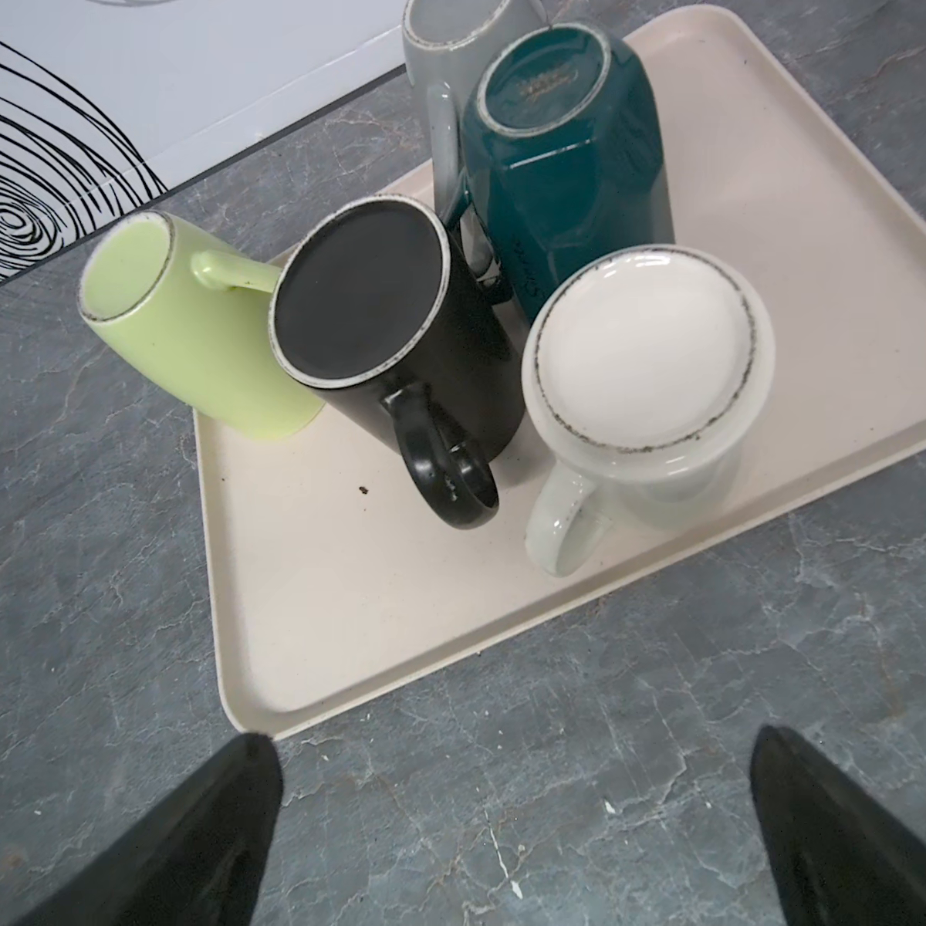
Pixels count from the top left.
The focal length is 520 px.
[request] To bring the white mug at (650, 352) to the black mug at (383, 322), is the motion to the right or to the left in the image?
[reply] Left
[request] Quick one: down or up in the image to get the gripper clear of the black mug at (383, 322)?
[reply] Down
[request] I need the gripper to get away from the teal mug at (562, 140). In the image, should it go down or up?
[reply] Down
